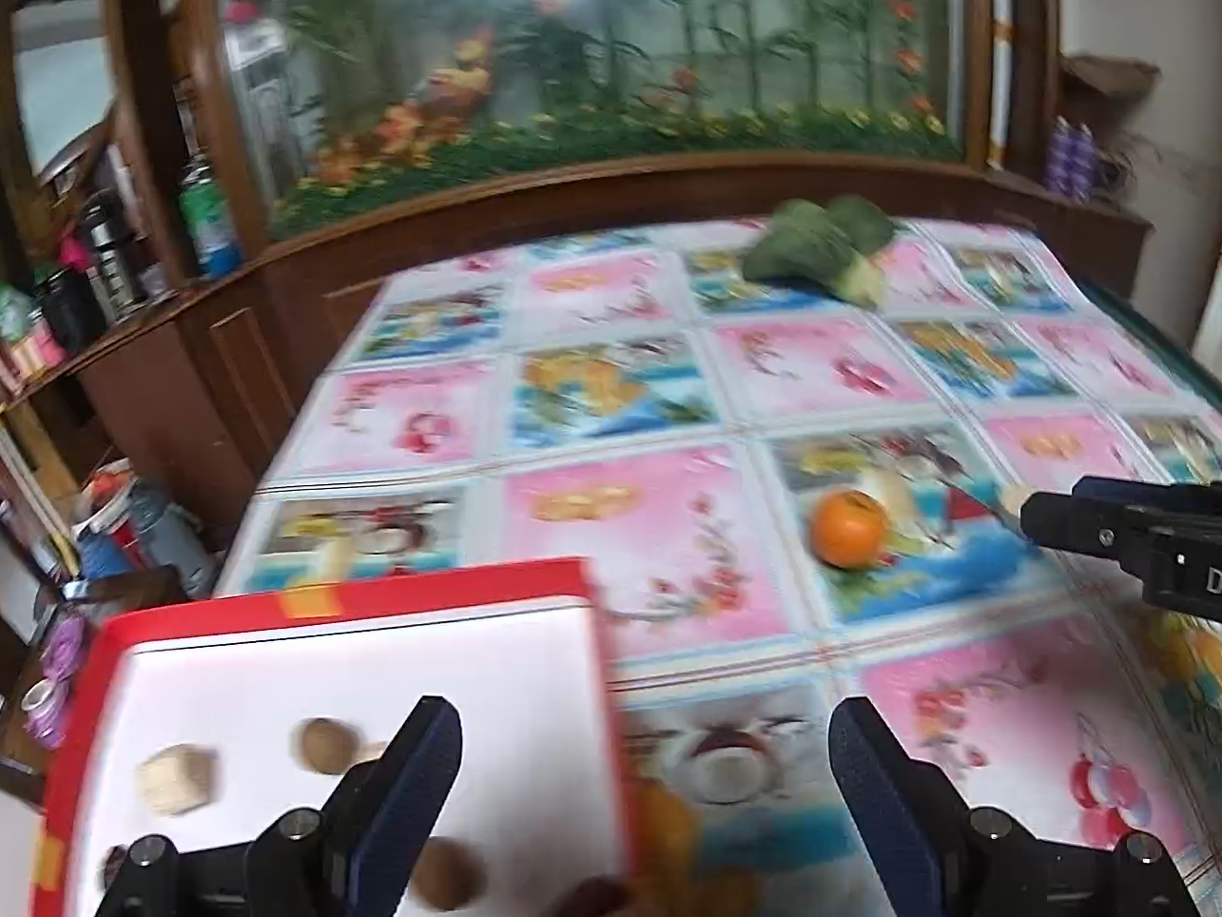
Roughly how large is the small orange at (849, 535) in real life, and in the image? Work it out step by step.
True size ≈ 3.4 cm
Edges: (849, 490), (849, 569)
Apparent size = 569 - 490 = 79 px
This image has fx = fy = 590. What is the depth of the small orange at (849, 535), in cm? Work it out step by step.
Depth = focal length · true size / apparent size = 590 · 3.4 / 79 = 25.4 cm
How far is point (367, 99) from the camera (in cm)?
88.5
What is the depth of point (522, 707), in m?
0.21
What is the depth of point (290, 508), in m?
0.30
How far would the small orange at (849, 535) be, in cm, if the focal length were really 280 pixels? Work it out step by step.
Depth = focal length · true size / apparent size = 280 · 3.4 / 79 = 12.1 cm
